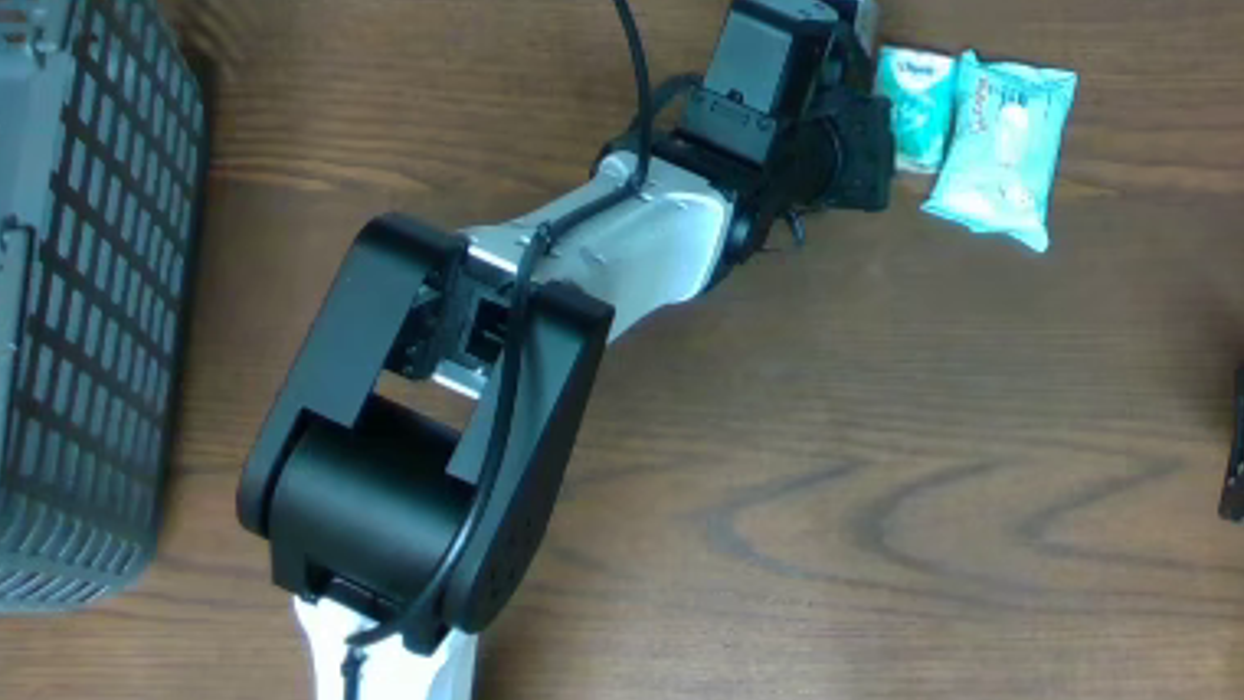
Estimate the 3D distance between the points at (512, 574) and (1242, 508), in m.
0.362
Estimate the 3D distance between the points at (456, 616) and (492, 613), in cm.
3.2
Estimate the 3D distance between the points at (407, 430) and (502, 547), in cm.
5.4
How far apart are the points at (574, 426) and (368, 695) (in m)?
0.138
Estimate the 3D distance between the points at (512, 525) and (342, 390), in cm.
7.4
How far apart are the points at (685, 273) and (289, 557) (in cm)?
22.1
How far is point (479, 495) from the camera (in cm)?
50.8
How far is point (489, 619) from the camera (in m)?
0.534
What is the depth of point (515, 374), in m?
0.506
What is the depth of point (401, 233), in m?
0.524
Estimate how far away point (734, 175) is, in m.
0.715
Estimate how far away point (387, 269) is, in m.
0.515
